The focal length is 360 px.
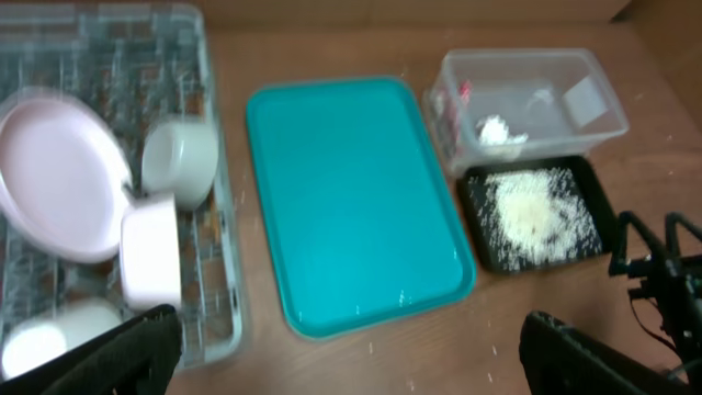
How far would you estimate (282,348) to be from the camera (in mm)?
478

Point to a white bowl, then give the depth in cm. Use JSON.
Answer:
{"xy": [178, 164], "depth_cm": 42.0}

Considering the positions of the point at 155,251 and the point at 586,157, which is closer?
the point at 155,251

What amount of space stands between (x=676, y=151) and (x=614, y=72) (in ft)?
0.737

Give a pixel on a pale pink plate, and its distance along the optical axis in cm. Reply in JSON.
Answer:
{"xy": [55, 177], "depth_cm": 40.2}

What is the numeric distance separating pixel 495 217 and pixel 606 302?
235 millimetres

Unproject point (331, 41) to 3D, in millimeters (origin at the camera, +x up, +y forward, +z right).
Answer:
(310, 700, -40)

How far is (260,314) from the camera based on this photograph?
1.602 ft

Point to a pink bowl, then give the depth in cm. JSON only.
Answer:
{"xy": [149, 252], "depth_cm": 33.7}

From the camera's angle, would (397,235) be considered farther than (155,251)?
Yes

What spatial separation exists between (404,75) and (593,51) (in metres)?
0.523

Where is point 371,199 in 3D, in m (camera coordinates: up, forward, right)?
(-0.001, 0.585, 0.031)

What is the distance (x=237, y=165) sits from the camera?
0.563m

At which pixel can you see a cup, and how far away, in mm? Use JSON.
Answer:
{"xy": [55, 334], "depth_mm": 336}

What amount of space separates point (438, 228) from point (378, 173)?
0.441 feet

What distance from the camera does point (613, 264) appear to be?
1.408 ft

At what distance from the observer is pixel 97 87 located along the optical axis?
51.6 centimetres

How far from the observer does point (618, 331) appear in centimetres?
58.6

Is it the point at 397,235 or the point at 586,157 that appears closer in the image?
the point at 397,235

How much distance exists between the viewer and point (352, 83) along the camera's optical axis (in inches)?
25.64

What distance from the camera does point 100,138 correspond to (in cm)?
45.6
